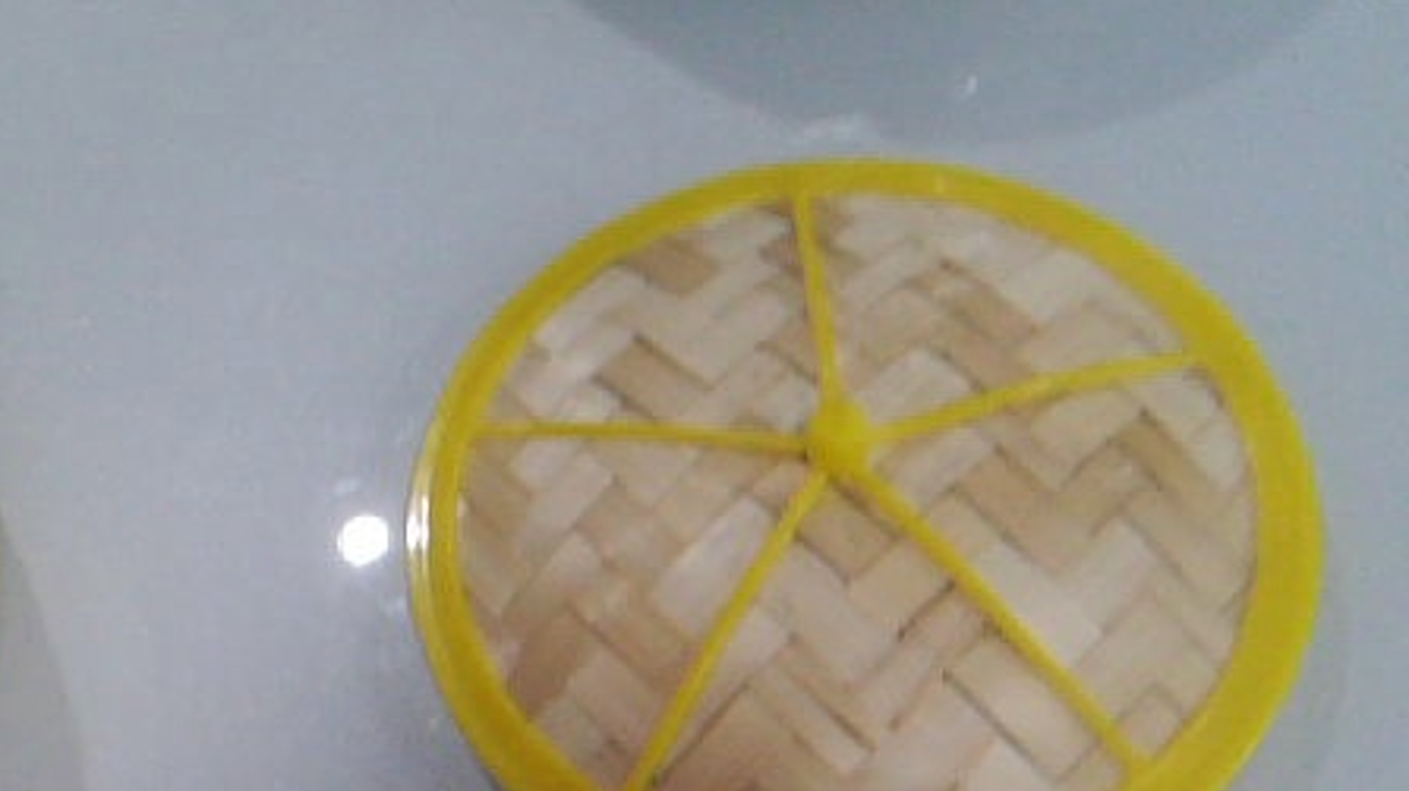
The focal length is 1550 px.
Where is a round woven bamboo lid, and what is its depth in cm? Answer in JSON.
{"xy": [868, 515], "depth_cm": 36.0}
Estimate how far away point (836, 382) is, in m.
0.378
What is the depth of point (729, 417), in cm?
37.9
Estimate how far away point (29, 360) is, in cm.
46.4
